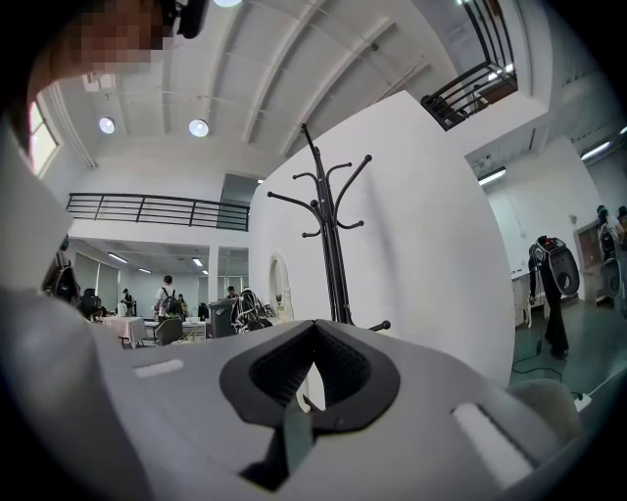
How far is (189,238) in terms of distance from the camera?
120.73 inches

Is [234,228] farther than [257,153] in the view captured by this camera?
No

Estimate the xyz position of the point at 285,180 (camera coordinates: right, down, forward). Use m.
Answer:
(-0.393, -0.835, 1.760)

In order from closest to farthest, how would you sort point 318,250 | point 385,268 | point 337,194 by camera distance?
point 385,268 → point 337,194 → point 318,250

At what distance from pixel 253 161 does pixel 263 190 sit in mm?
3206

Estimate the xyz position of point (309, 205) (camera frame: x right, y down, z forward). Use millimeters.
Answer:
(-26, -140, 502)

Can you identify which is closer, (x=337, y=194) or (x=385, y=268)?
(x=385, y=268)

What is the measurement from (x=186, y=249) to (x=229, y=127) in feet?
14.13

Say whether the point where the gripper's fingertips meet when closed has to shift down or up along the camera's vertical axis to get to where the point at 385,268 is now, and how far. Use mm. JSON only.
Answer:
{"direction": "down", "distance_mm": 46}

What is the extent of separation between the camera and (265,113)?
3699 mm

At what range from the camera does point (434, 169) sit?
1.447ft

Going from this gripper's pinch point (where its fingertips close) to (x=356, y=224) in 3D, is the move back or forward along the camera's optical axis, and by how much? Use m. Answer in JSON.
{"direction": "forward", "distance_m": 0.410}

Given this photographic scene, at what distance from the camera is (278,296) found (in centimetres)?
165.7

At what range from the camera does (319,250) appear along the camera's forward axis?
102.2cm

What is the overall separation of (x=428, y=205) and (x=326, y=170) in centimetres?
77.8

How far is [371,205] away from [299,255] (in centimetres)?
76.9

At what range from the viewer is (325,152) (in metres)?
1.06

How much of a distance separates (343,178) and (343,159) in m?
0.15

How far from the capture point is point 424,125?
1.469ft

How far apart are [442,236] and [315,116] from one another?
5.67 meters

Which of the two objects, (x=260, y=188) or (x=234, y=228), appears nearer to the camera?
(x=260, y=188)

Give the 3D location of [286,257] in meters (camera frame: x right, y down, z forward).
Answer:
(-0.309, 0.121, 1.498)

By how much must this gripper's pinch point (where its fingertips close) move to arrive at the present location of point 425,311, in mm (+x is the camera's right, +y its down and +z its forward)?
(407, 188, 335)

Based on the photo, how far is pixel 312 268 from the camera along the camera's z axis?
1.09 m

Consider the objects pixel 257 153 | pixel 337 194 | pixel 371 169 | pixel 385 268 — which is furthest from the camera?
pixel 257 153

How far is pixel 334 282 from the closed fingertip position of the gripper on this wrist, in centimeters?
32.9

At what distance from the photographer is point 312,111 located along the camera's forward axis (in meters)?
3.73
